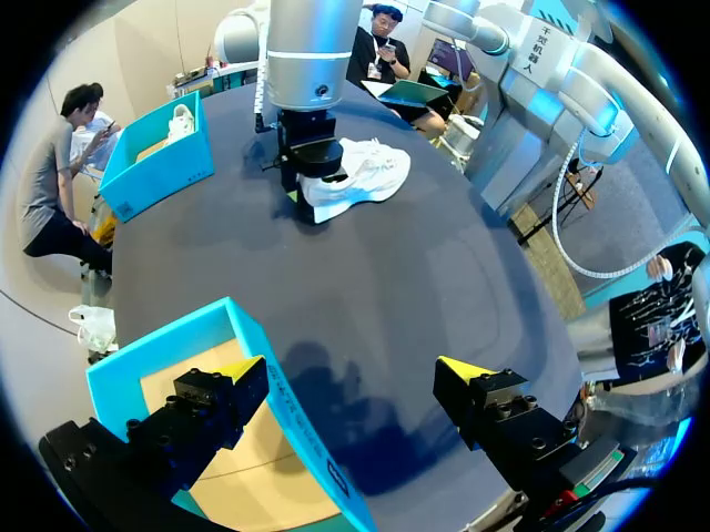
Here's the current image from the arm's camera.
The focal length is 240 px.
Query: Is pixel (463, 259) more in the foreground than pixel (195, 359)? Answer yes or no.
Result: no
Query: How far back is pixel (416, 321) relative to pixel (514, 385), as seen by the camera? Tell me briefly.
Result: About 33.6 centimeters further away.
Query: Looking at this photo, would you say pixel (536, 157) is nearer to the camera than pixel (399, 161)? Answer yes or no.
Result: no
